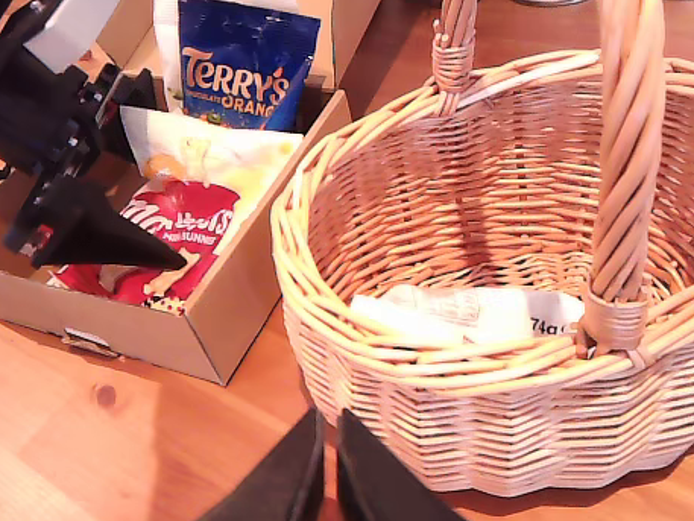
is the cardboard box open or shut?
open
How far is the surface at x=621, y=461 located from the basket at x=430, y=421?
0.082m
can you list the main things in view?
a wicker basket with a white packet in it, a cardboard box holding bags of sweets, black robot grippers and a wooden surface.
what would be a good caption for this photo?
a black robot gripper reaches into a box of chocolate treats beside a wicker basket.
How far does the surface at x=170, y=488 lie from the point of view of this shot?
0.356m
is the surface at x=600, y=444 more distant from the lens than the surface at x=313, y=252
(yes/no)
No
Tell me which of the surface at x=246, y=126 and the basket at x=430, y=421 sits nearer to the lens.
The basket at x=430, y=421
